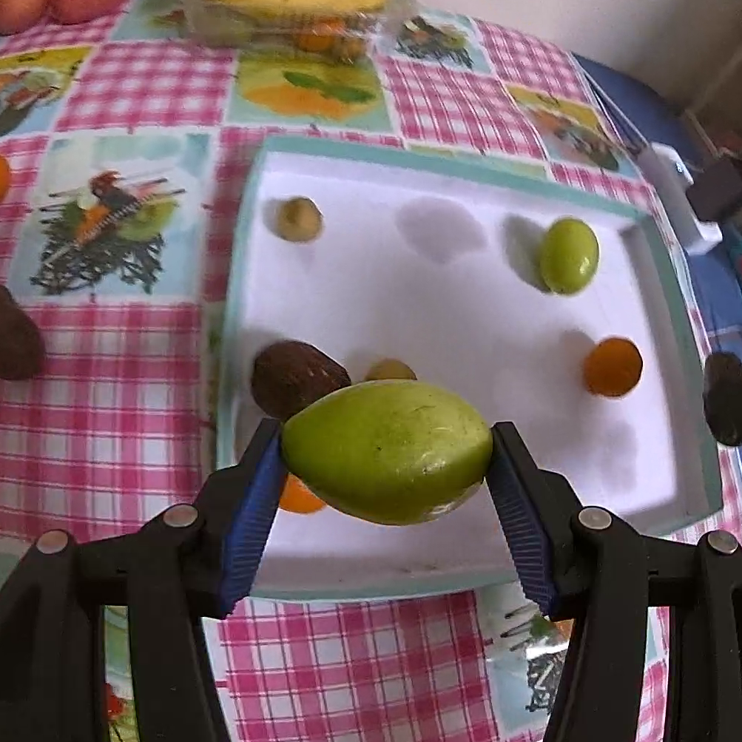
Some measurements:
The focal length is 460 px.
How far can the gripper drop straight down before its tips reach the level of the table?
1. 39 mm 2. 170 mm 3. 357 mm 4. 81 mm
4
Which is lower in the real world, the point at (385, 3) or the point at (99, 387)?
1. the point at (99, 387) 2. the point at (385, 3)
1
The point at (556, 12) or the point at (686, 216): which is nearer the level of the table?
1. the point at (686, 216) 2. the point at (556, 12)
1
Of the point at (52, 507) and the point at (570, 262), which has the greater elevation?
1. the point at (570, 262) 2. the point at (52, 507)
1
